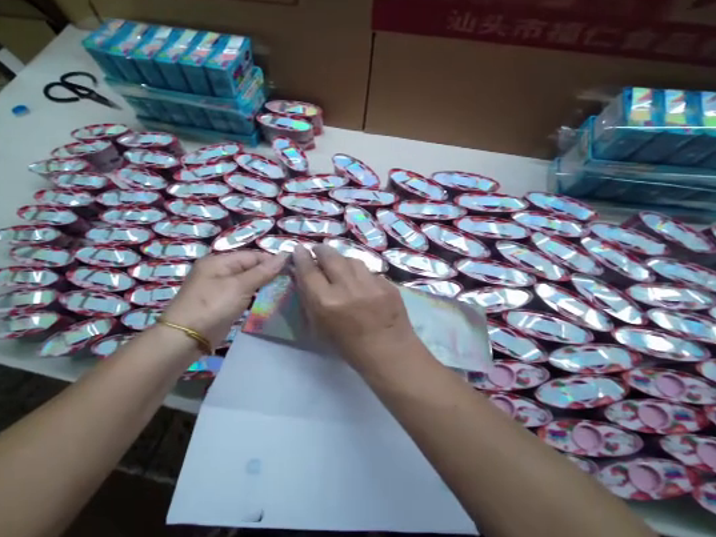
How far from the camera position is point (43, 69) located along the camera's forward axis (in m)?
0.699

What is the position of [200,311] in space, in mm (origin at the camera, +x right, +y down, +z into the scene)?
(-107, 38, 286)

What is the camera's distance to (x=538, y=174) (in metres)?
0.650

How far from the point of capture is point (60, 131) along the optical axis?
0.671 metres

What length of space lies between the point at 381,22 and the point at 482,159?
1.009 ft

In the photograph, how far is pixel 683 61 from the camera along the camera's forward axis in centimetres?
44.9

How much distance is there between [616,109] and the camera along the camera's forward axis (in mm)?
470

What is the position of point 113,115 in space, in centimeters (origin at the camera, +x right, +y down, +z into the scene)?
(-44.8, -36.7, 68.3)

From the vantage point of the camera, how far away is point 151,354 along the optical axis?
26.9cm

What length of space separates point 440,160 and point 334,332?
46.7 centimetres

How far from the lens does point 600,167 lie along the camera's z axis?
0.519 meters

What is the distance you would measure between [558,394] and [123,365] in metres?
0.413

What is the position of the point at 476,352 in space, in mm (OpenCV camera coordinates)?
(112, 104, 447)

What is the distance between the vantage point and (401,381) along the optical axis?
309 millimetres

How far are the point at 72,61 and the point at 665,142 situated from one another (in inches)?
38.96

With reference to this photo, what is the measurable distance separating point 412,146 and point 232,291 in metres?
0.501

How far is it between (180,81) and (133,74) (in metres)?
0.073

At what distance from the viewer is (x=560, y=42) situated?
1.435 feet
